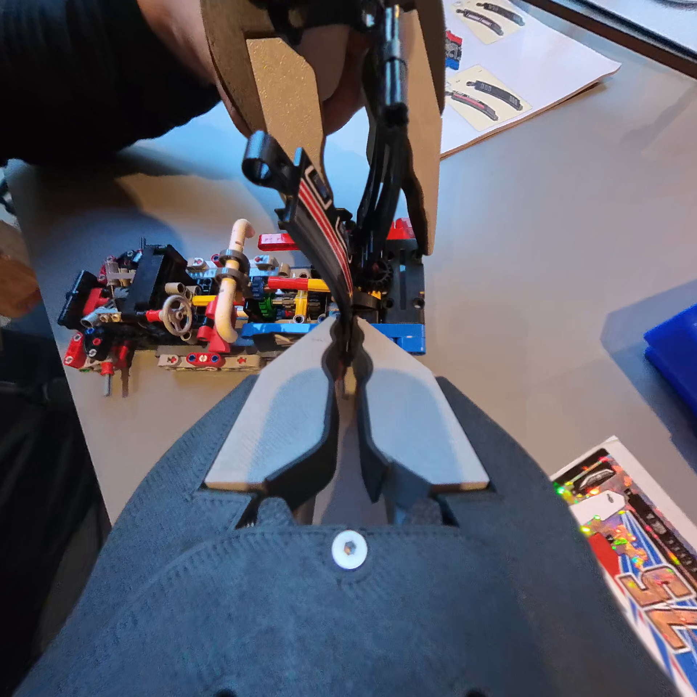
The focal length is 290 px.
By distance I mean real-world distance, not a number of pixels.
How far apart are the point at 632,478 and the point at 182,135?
469 millimetres

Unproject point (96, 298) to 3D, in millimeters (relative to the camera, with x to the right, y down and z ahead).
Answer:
(-178, -35, 206)

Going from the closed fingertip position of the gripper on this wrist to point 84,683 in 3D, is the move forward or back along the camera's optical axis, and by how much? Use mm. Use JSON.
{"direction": "back", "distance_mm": 116}

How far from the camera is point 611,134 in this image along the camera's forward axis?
9.77 inches

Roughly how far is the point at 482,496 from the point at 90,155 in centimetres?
43.1

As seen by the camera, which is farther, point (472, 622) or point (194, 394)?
point (194, 394)

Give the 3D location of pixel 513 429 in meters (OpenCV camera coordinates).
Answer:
(0.100, 0.049, 0.177)

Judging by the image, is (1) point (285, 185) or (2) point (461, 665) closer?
(2) point (461, 665)

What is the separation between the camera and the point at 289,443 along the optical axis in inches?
2.87

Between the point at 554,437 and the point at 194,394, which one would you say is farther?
the point at 194,394

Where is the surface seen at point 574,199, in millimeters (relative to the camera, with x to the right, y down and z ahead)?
(177, -117, 230)

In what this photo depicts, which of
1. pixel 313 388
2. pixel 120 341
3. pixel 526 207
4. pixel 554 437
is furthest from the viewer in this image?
pixel 526 207

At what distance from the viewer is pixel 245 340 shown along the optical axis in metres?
0.181

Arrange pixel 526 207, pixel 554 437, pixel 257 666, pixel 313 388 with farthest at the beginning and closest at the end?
pixel 526 207, pixel 554 437, pixel 313 388, pixel 257 666

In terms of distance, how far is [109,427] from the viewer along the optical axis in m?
0.204

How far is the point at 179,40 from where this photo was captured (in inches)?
6.72

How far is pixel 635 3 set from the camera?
0.986 feet

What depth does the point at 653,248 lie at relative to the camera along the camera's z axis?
8.20 inches

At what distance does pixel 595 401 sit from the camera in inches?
6.99

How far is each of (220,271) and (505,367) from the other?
18.2 cm

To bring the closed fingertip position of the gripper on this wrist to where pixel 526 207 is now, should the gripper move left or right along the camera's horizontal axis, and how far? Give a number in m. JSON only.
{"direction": "right", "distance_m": 0.142}

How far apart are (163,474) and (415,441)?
2.32 inches

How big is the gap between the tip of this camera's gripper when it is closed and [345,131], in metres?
0.237

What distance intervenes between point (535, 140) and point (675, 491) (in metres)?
0.276

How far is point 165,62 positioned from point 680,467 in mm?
404

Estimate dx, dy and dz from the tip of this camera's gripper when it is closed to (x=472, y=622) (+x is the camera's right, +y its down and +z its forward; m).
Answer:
(0.018, 0.053, -0.111)

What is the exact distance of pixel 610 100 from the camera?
262mm
